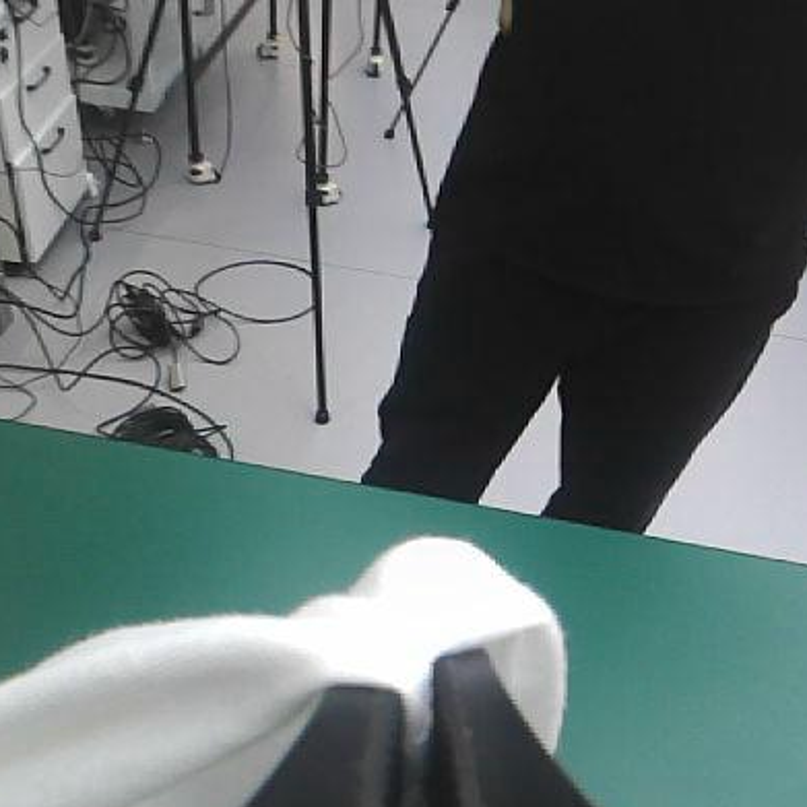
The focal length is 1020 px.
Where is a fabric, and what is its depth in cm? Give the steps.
Position in the image: (647, 376)
Edges: (400, 357), (714, 418)
Size in pixels = sqrt((714 - 400)**2 + (418 - 357)**2) = 320 px
True size ~ 35.2 cm
Distance from the camera = focal length * true size / size in pixels = 1020 * 35.2 / 320 = 112.2 cm
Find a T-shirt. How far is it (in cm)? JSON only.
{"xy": [642, 155], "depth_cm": 85.4}
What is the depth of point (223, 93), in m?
3.314
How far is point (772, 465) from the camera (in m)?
2.129
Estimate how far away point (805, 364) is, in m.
2.423
